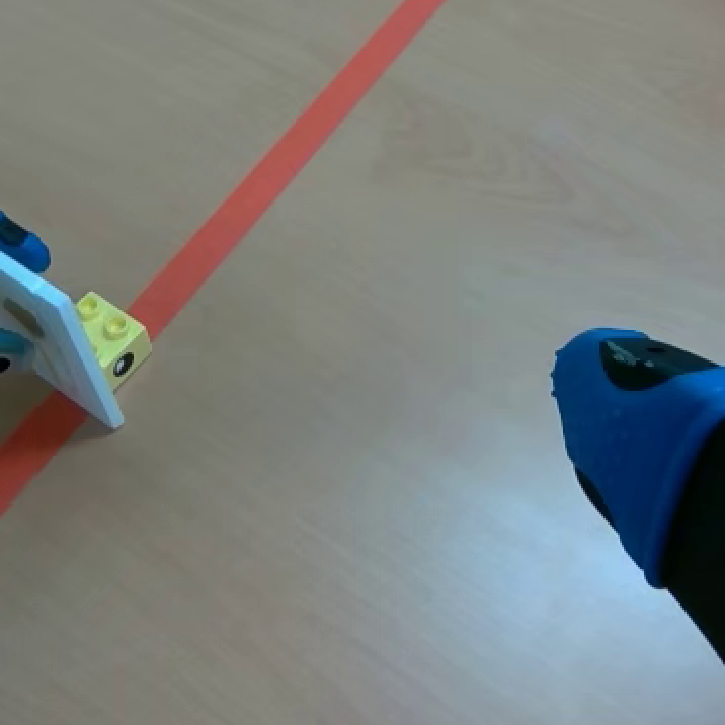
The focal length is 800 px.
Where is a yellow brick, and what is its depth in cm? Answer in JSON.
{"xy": [118, 337], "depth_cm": 32.4}
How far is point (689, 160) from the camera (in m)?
0.392
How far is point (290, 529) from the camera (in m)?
0.305
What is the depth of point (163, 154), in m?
0.399
